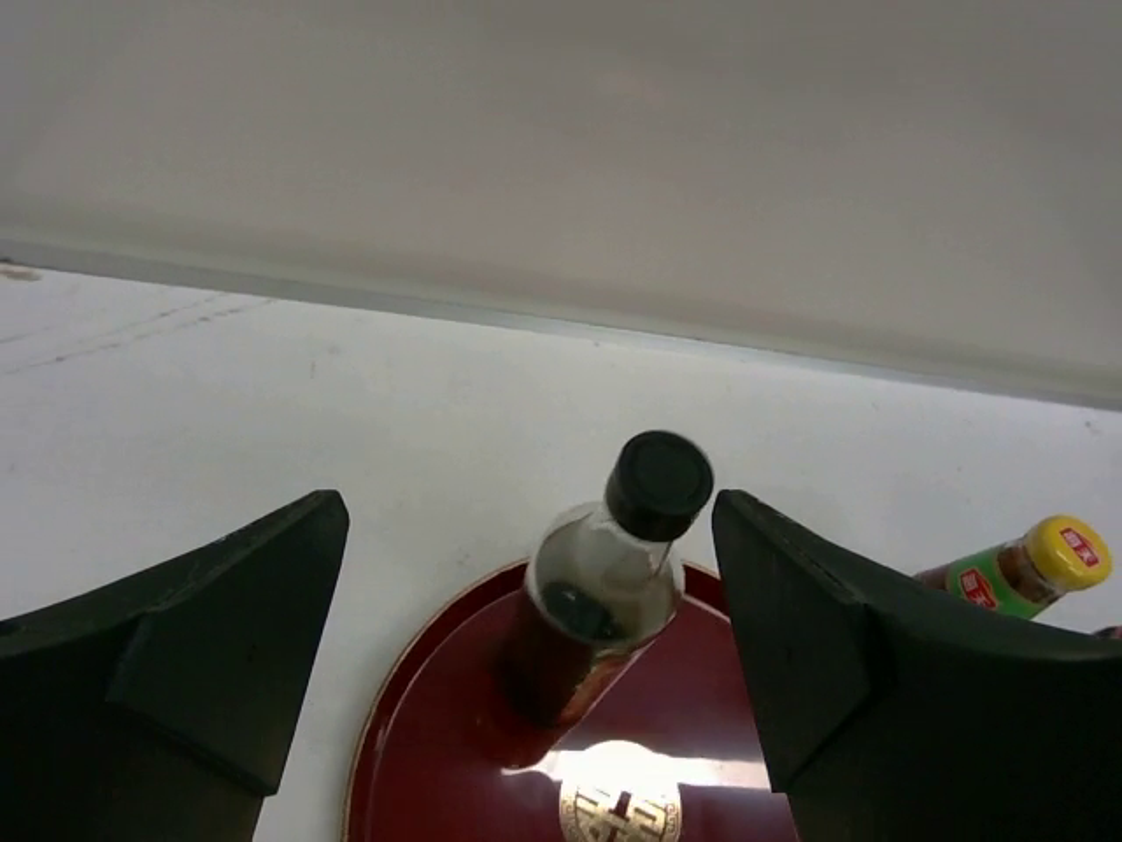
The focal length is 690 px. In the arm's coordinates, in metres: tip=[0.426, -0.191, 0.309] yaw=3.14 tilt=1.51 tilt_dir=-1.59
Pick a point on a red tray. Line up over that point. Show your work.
Red tray: pixel (663, 763)
Spot straight below the gripper: (442, 758)
Gap right in the image ~ 0.129 m
Gap up in the image ~ 0.001 m
Image right, in the arm's axes = (cos(yaw), sin(yaw)) = (cos(3.14), sin(3.14)) = (-1.000, 0.002)
Image up, in the arm's axes = (-sin(yaw), cos(yaw)) = (-0.002, -1.000)
Move = gap right * image right + gap up * image up = 0.129 * (-1.000, 0.002) + 0.001 * (-0.002, -1.000) = (-0.129, -0.001) m
Target = tip + move = (0.426, -0.191) + (-0.129, -0.001) = (0.297, -0.192) m
Distance to move = sqrt((-0.129)**2 + (-0.001)**2) = 0.129 m
Lined up to begin with (within 0.02 m)? 0.129 >= 0.02, so no
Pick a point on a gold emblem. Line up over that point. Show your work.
Gold emblem: pixel (621, 797)
Spot straight below the gripper: (442, 758)
Gap right in the image ~ 0.103 m
Gap up in the image ~ -0.017 m
Image right, in the arm's axes = (cos(yaw), sin(yaw)) = (cos(3.14), sin(3.14)) = (-1.000, 0.002)
Image up, in the arm's axes = (-sin(yaw), cos(yaw)) = (-0.002, -1.000)
Move = gap right * image right + gap up * image up = 0.103 * (-1.000, 0.002) + (-0.017) * (-0.002, -1.000) = (-0.103, 0.017) m
Target = tip + move = (0.426, -0.191) + (-0.103, 0.017) = (0.323, -0.174) m
Distance to move = sqrt((-0.103)**2 + 0.017**2) = 0.104 m
Lined up to begin with (within 0.02 m)? 0.104 >= 0.02, so no
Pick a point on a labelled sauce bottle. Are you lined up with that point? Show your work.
Labelled sauce bottle: pixel (602, 588)
Spot straight below the gripper: (442, 758)
Gap right in the image ~ 0.047 m
Gap up in the image ~ 0.030 m
Image right, in the arm's axes = (cos(yaw), sin(yaw)) = (cos(3.14), sin(3.14)) = (-1.000, 0.002)
Image up, in the arm's axes = (-sin(yaw), cos(yaw)) = (-0.002, -1.000)
Move = gap right * image right + gap up * image up = 0.047 * (-1.000, 0.002) + 0.030 * (-0.002, -1.000) = (-0.047, -0.030) m
Target = tip + move = (0.426, -0.191) + (-0.047, -0.030) = (0.379, -0.221) m
Distance to move = sqrt((-0.047)**2 + (-0.030)**2) = 0.056 m
Lined up (within 0.02 m)? 0.056 >= 0.02, so no
